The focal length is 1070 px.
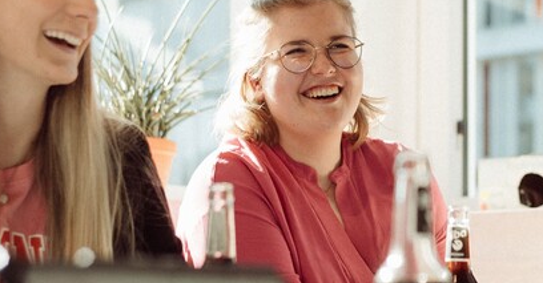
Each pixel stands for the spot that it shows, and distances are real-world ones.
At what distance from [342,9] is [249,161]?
0.43m

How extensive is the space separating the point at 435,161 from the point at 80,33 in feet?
5.75

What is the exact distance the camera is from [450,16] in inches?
129

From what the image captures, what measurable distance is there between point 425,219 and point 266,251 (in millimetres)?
1077

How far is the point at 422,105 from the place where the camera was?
3298 mm

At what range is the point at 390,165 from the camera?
2318 mm

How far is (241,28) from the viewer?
2.36 meters

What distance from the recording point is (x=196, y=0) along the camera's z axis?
126 inches

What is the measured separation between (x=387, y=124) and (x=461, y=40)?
350mm

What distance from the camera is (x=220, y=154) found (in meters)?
2.12

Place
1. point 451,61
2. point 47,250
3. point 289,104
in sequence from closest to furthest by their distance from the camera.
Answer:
point 47,250, point 289,104, point 451,61

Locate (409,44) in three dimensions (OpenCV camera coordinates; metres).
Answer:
(0.43, -0.30, 3.31)

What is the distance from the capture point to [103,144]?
173cm

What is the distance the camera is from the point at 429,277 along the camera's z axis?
895 mm

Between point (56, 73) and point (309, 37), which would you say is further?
point (309, 37)

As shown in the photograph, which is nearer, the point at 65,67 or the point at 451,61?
the point at 65,67

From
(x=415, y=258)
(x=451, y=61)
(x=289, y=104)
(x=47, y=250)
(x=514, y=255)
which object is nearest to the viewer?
(x=415, y=258)

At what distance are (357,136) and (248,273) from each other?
1463 millimetres

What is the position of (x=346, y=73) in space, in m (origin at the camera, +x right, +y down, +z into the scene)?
(0.16, -0.14, 2.23)

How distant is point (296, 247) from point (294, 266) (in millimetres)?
42

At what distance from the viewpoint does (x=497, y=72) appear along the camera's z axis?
3.30m

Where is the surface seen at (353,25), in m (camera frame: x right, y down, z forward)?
(0.18, -0.25, 2.32)
